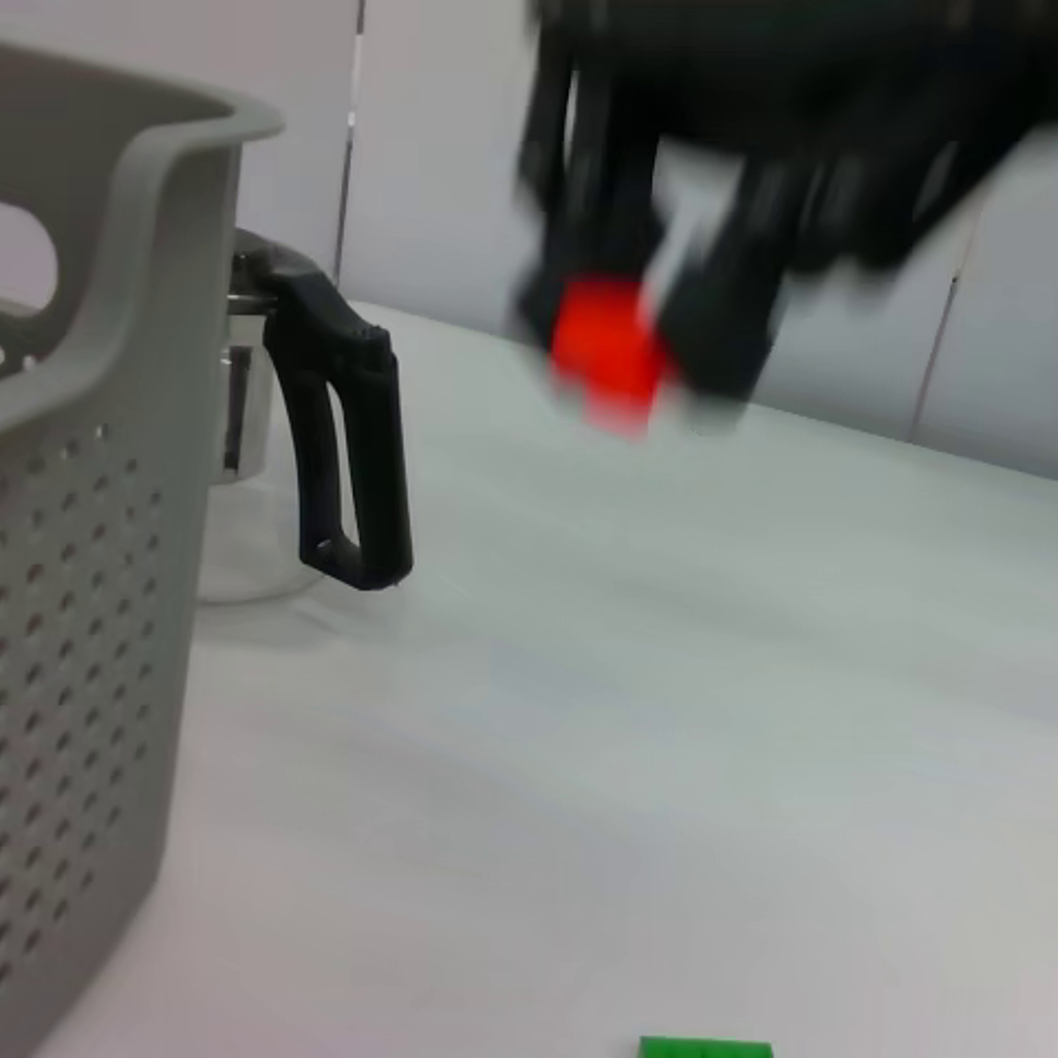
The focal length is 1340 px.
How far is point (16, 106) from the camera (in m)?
0.309
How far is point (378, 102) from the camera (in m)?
0.852
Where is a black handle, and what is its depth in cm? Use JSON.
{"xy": [325, 351], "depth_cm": 44.5}
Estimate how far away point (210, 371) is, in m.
0.283
